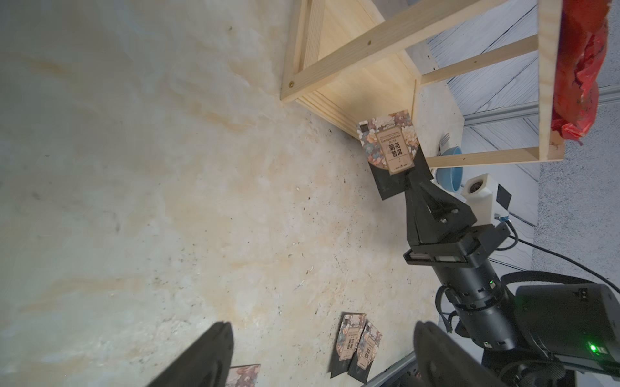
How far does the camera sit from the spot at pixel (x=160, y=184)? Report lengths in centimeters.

Somewhere near 17.1 cm.

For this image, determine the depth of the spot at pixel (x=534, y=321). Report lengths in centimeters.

The depth is 19.8 cm.

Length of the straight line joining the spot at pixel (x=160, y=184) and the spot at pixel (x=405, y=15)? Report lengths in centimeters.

21.0 cm or so.

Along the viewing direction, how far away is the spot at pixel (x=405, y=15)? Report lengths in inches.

The camera is 5.6 in from the spot at pixel (x=405, y=15).

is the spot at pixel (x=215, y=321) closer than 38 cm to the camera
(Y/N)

Y

